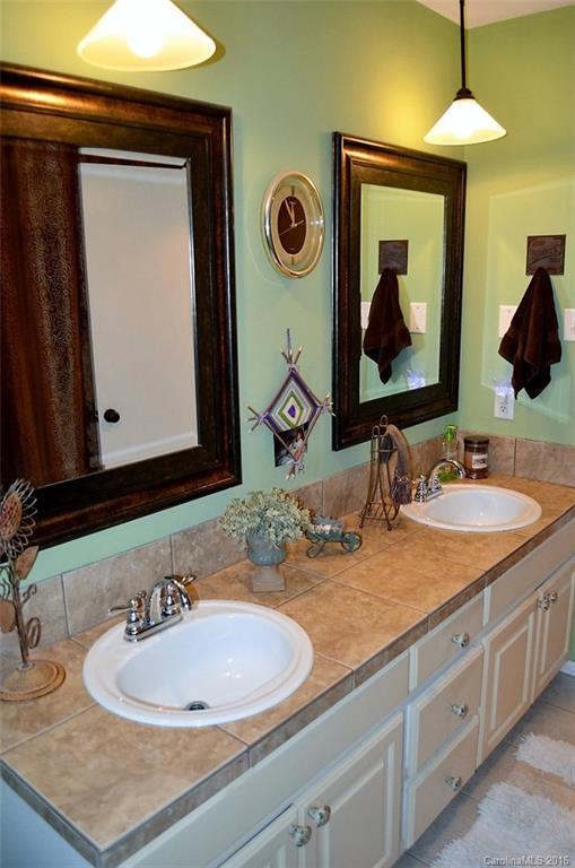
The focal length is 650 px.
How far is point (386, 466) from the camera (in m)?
1.99
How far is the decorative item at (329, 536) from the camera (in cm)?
183.8
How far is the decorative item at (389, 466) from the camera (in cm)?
204.2
